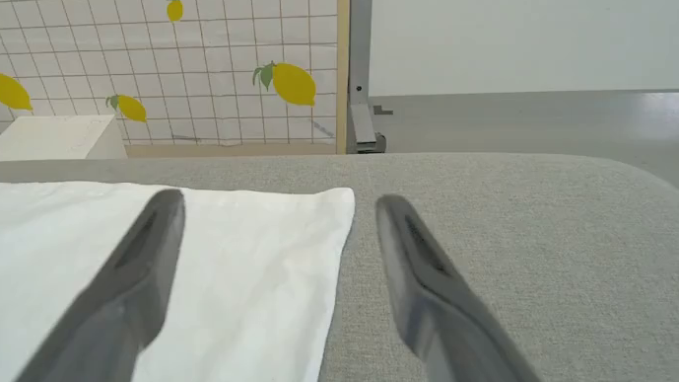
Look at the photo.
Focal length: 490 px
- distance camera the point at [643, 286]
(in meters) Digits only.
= 0.352
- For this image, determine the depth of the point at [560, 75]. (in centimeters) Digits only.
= 111.6
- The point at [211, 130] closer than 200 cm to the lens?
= yes
